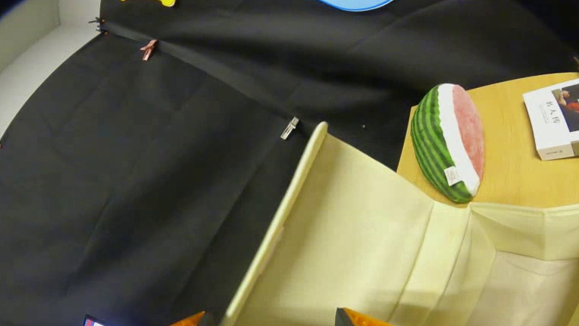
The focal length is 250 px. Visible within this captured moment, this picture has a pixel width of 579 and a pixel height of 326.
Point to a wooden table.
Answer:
(529,177)

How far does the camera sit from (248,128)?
36.64 inches

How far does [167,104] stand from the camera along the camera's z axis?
2.737ft

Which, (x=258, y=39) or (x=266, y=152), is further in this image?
(x=266, y=152)

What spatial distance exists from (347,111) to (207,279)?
2.793 feet

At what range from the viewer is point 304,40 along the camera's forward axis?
69.5cm

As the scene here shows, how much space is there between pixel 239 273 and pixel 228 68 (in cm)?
88.4

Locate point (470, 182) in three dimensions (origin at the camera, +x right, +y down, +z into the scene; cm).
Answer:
(33.2, 1.9, 37.1)

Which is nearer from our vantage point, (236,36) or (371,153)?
(236,36)

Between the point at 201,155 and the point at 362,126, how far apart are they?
1.965ft

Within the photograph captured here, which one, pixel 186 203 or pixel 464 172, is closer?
pixel 464 172

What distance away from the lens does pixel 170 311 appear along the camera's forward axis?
2.091 feet

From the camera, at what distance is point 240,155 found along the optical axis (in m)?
0.893

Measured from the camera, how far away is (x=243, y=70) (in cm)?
90.1

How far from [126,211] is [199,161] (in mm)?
319

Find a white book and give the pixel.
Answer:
(571, 117)

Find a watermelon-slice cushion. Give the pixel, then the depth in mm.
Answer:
(450,144), 393 mm

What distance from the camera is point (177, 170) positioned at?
78.0cm

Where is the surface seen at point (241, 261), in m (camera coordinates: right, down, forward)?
(-0.170, 0.391, 0.798)

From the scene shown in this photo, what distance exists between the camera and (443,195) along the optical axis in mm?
458
